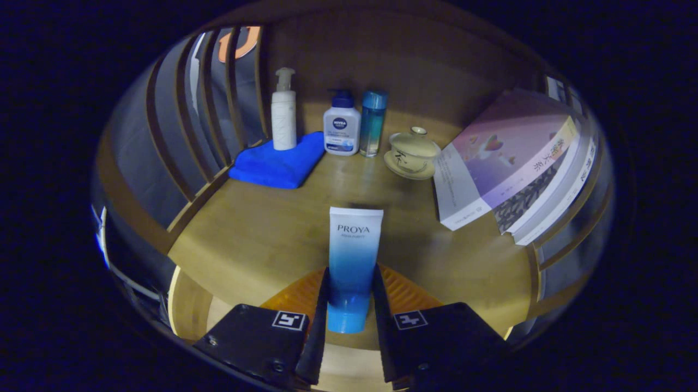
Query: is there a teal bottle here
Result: Yes.
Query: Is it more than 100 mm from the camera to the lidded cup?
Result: Yes.
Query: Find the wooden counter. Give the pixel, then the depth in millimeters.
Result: column 262, row 239, 174 mm
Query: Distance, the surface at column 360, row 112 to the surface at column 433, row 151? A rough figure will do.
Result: 135 mm.
